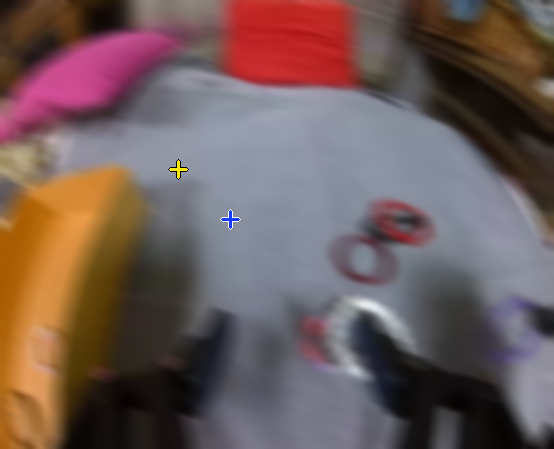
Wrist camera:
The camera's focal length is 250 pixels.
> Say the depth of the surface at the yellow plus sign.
Around 11.4 inches
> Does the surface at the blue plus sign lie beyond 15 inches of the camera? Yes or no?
No
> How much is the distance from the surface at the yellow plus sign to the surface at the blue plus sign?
Around 4.6 inches
